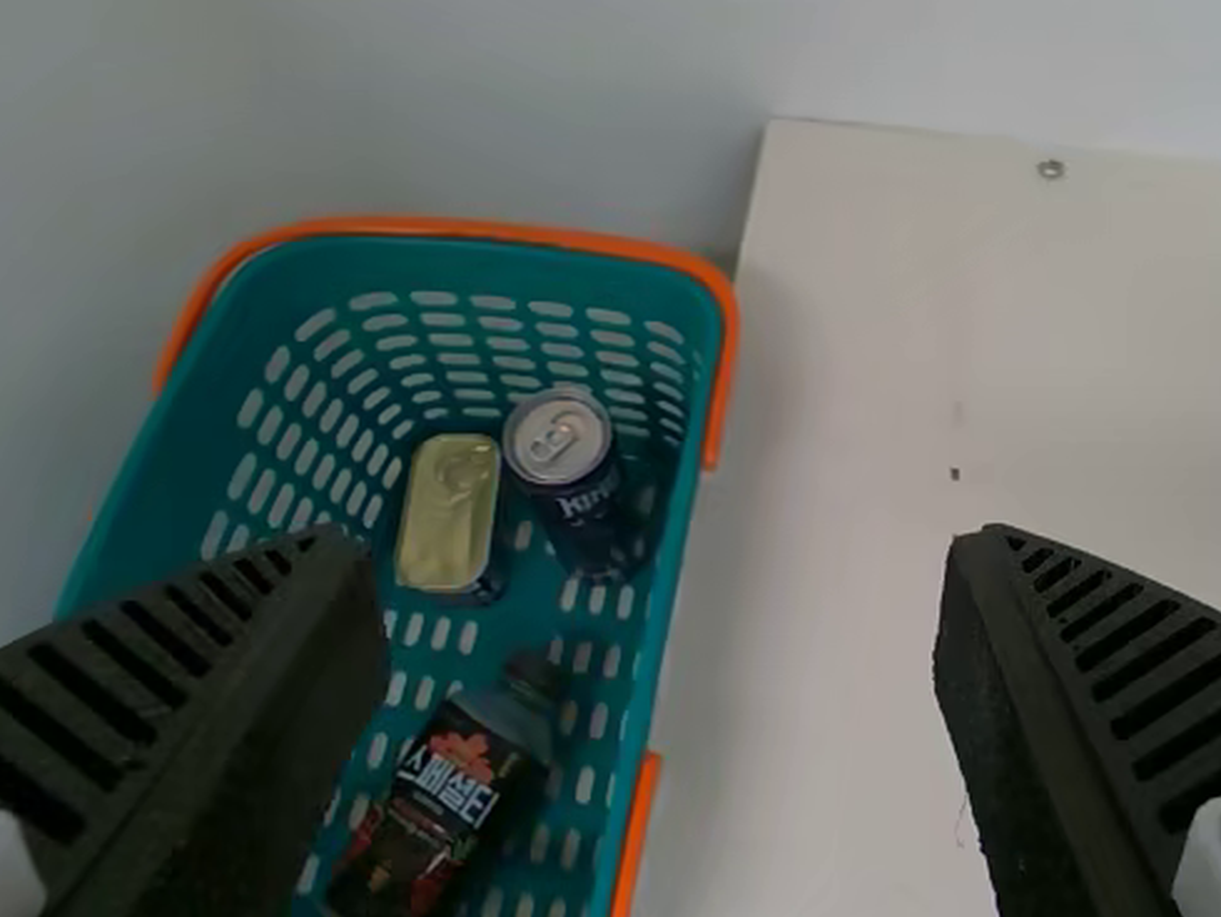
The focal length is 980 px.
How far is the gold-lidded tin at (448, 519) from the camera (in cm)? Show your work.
True size ≈ 5.6 cm
Endpoints: (402, 519), (494, 519)
Apparent size = 494 - 402 = 92 px
Depth = focal length * true size / apparent size = 980 * 5.6 / 92 = 59.7 cm
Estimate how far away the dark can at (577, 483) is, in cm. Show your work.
True size ≈ 4.8 cm
Endpoints: (532, 499), (622, 469)
Apparent size = sqrt((622 - 532)^2 + (499 - 469)^2) = 95 px
Depth = focal length * true size / apparent size = 980 * 4.8 / 95 = 49.5 cm
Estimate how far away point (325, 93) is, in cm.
63.2
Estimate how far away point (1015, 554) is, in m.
0.111
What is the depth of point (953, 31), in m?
0.516
